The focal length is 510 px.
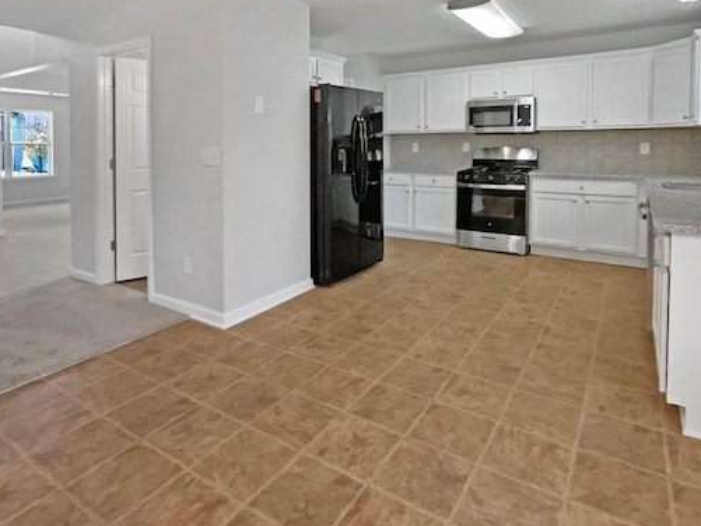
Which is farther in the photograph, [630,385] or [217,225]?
[217,225]

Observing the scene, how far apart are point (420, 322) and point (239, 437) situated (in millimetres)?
1749

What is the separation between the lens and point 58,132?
34.4 ft

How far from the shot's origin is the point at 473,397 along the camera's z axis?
2.54 metres

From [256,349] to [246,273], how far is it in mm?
731

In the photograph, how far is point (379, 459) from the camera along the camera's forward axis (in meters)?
2.05

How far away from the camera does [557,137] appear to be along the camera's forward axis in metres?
5.77

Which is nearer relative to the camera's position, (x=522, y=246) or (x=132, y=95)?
(x=132, y=95)

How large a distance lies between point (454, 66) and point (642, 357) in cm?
458

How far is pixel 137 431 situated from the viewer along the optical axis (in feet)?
7.38

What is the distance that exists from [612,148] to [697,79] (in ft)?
3.64

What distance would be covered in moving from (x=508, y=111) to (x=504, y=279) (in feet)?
6.98

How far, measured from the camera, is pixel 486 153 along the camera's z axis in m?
6.27

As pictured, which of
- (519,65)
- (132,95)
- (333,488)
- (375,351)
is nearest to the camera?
(333,488)

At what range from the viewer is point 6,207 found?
9785 mm

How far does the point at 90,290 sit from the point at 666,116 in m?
5.51

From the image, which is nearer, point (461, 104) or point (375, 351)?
point (375, 351)

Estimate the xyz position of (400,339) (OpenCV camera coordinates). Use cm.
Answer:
(33, 49, 331)

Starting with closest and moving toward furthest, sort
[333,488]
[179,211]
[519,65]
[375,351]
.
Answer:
[333,488] → [375,351] → [179,211] → [519,65]

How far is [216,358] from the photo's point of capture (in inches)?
119

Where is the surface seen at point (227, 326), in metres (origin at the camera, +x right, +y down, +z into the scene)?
(-0.85, 0.44, 3.53)

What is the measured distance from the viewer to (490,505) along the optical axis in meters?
1.78

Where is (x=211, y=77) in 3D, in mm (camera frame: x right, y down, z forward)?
(-918, -1229, 3343)
